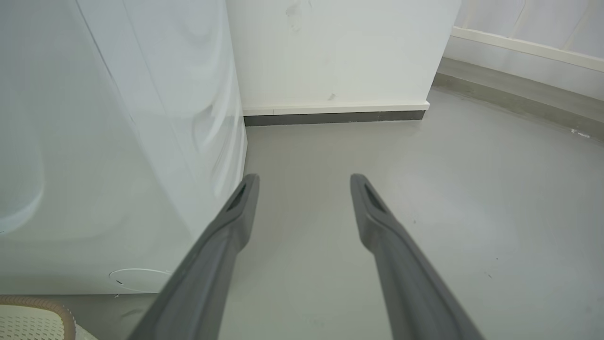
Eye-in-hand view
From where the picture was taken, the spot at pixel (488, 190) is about 0.66 m away.
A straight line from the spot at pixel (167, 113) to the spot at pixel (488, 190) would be 0.82 m long.
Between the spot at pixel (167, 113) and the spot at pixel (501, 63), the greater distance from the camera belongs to the spot at pixel (501, 63).
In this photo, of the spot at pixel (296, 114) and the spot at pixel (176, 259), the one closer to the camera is the spot at pixel (176, 259).
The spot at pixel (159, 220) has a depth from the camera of 0.27 m.
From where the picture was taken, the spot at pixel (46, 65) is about 0.14 m away.
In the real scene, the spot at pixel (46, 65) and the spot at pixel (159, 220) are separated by 0.18 m, point to point.
